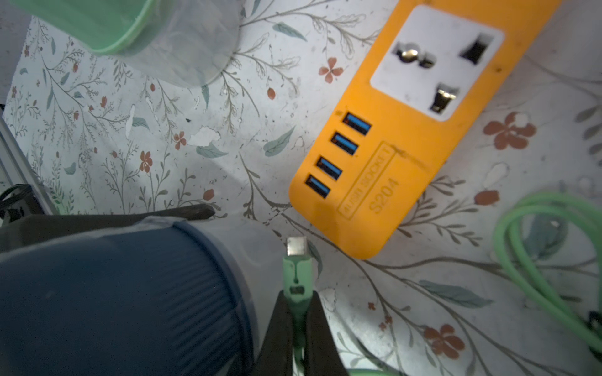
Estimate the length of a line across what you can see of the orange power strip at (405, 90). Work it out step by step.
Actual size ≈ 4.9 cm
Opposite edges: (363, 60), (465, 134)
Size in pixels = sqrt((465 - 363)^2 + (134 - 60)^2) = 126 px
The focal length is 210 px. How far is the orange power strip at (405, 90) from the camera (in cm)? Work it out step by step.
Depth = focal length * actual size / size in pixels = 210 * 4.9 / 126 = 8.2 cm
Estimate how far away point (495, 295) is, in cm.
9.5
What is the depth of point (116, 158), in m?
0.213
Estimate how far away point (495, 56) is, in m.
0.075
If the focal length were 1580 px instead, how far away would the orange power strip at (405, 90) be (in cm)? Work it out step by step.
Depth = focal length * actual size / size in pixels = 1580 * 4.9 / 126 = 61.4 cm
